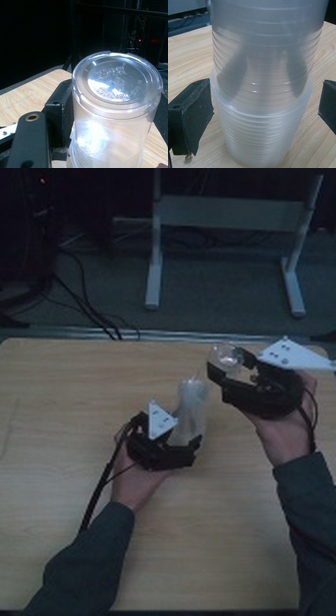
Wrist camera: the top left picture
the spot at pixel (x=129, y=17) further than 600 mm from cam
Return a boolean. True
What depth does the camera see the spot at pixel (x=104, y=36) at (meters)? Approximately 1.502 m
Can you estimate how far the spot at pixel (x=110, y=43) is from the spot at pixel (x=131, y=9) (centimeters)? Approximately 50.4 cm
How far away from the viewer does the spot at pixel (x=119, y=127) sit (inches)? Approximately 3.0 in
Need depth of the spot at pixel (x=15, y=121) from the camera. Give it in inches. Approximately 17.4 in
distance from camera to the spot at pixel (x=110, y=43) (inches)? Approximately 59.2 in
